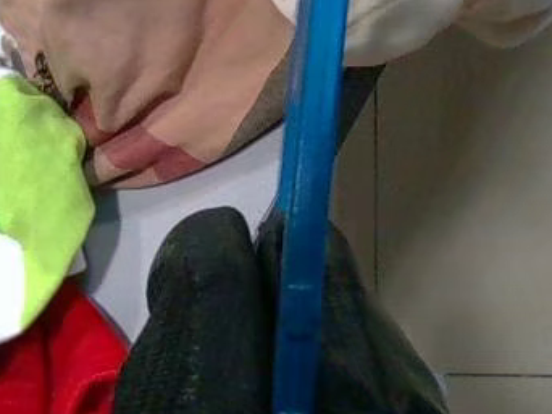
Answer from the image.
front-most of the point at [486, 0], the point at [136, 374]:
point at [136, 374]
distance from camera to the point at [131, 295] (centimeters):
22.1
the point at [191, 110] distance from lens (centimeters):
21.4
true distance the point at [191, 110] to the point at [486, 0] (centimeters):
9.4
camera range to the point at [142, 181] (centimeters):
22.9
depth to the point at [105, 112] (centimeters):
22.2
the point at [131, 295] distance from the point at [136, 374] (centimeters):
16.1
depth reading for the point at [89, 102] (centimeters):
23.3
